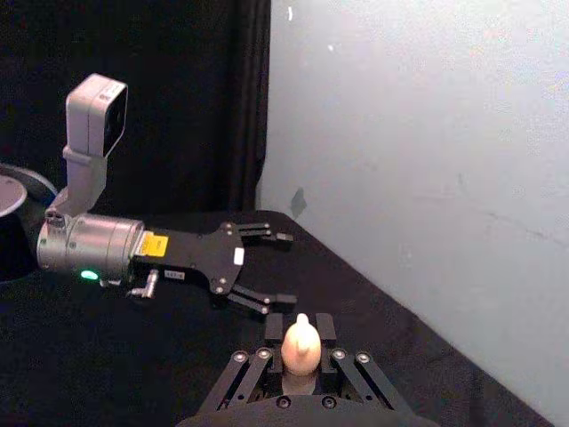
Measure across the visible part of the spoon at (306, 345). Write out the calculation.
Real span ≈ 1.5 cm
Edges: (282, 345), (321, 345)
Span in pixels = 321 − 282 = 39 px
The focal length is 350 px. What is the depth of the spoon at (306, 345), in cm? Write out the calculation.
Depth = focal length × real span / span in pixels = 350 × 1.5 / 39 = 13.5 cm
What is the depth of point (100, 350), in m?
0.37
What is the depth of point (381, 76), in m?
0.54
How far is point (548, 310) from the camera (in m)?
0.35
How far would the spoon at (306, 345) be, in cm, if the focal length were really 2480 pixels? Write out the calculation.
Depth = focal length × real span / span in pixels = 2480 × 1.5 / 39 = 95.4 cm
